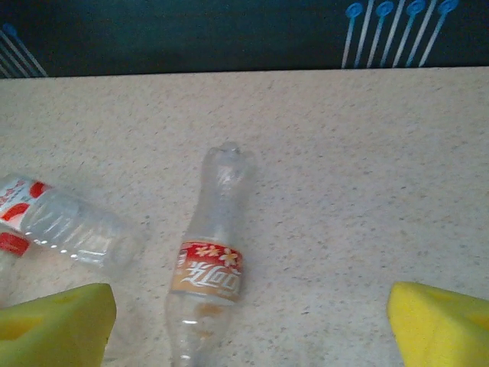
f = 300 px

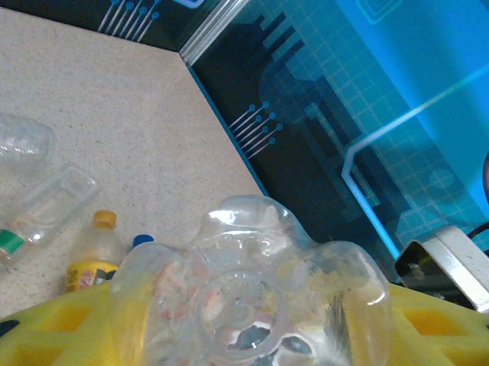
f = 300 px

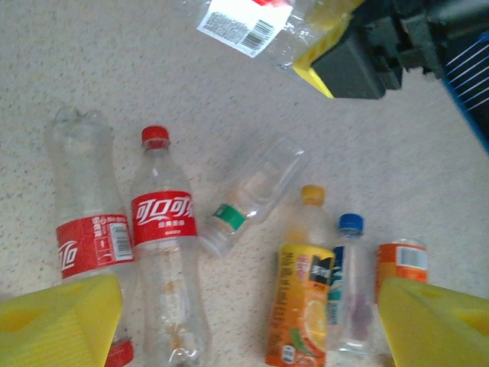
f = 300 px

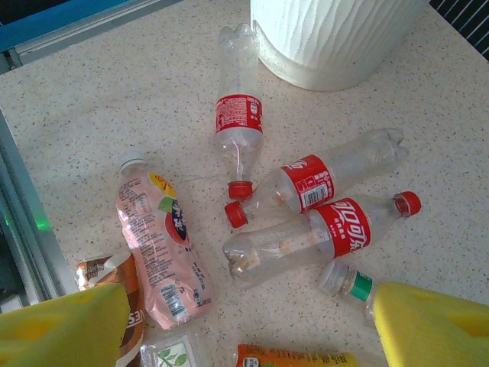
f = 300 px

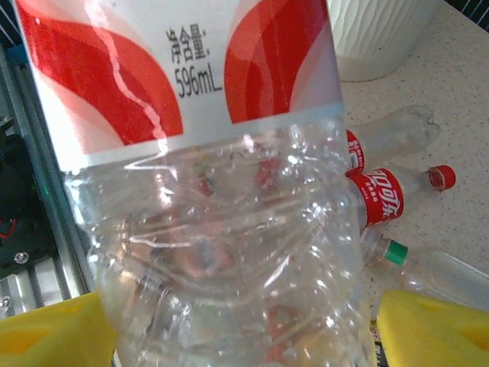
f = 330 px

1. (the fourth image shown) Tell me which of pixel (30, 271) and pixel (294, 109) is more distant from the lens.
Pixel (294, 109)
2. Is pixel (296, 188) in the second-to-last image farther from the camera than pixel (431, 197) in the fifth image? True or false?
False
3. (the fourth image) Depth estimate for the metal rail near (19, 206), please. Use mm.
396 millimetres
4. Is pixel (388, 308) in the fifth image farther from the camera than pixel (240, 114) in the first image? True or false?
False
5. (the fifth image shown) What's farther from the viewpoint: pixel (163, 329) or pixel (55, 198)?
Pixel (55, 198)
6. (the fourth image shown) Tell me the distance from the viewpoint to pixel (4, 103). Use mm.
426 millimetres
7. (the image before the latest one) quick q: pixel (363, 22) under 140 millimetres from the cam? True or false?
False
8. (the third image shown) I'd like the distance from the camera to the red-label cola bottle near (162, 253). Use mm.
273 millimetres
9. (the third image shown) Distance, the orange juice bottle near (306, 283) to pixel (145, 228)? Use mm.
170 millimetres
